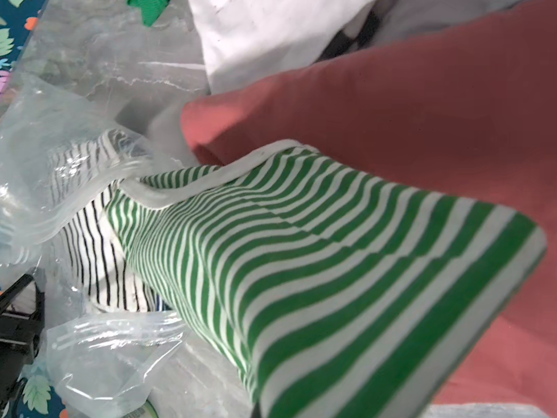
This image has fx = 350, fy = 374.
The depth of the point at x=285, y=25 is 9.3 inches.
The depth of the point at x=4, y=28 is 21.0 inches.
The depth of the point at x=338, y=69 is 7.2 inches.
